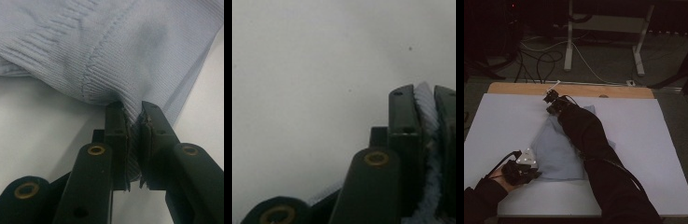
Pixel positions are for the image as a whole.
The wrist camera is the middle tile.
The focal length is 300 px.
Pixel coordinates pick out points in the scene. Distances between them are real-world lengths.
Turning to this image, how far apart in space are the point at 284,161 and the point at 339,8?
0.075 metres

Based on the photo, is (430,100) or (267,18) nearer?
(430,100)

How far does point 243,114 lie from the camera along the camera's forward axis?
13.5 centimetres

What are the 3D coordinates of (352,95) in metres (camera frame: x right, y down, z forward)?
(0.004, -0.007, 0.132)

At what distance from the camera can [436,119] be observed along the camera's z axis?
0.090 metres

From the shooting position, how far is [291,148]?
0.423 feet

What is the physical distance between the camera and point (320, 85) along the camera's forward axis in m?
0.135

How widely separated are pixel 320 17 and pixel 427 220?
0.343 feet

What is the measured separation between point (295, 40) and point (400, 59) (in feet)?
0.161

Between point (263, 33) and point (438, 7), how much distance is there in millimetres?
85

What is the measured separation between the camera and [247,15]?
0.486 feet

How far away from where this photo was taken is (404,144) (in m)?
0.078

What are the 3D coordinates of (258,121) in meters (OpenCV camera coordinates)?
(-0.035, 0.004, 0.134)

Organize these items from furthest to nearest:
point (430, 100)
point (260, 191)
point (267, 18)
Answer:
point (267, 18) → point (260, 191) → point (430, 100)

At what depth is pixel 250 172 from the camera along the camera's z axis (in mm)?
128

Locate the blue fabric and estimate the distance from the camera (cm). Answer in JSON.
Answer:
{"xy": [430, 136], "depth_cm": 8.6}

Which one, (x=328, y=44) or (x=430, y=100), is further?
(x=328, y=44)

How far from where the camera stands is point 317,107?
0.435 ft
